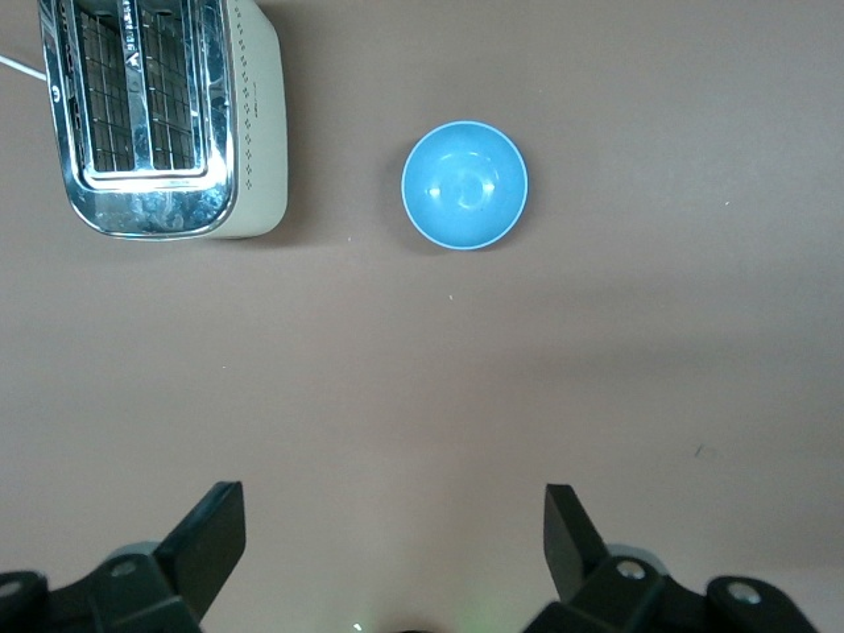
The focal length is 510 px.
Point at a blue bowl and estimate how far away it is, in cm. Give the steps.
Location: (464, 178)
Endpoints: (464, 121), (464, 248)
Apparent size = 248 - 121 = 127 px
Real size: about 13.5 cm
Depth = focal length * real size / apparent size = 510 * 13.5 / 127 = 54.2 cm
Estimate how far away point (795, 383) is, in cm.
62.7
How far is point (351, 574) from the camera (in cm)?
68.5
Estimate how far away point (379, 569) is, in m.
0.682
